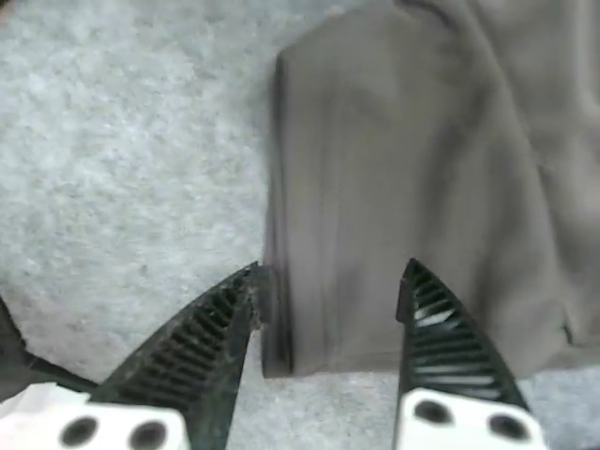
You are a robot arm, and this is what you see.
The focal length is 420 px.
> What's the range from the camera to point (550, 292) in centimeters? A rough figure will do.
15 cm.
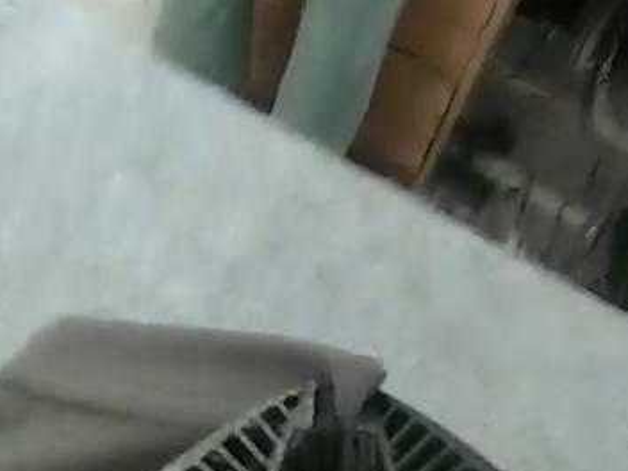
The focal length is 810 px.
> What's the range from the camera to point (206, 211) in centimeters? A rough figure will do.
41 cm.
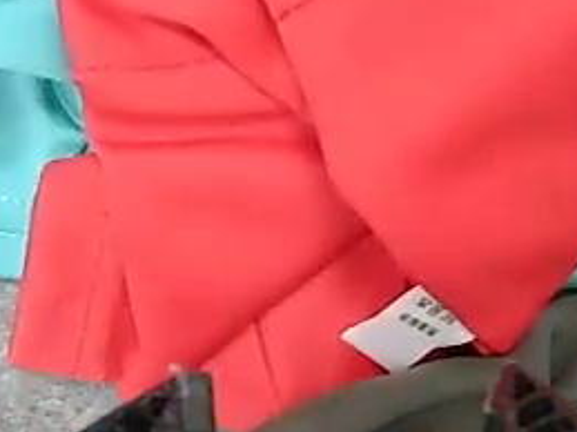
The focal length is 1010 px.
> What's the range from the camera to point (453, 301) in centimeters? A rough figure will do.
16 cm.
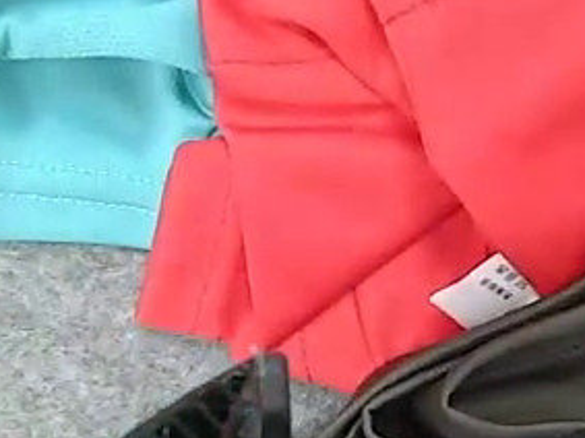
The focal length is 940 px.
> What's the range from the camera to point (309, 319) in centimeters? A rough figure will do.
19 cm.
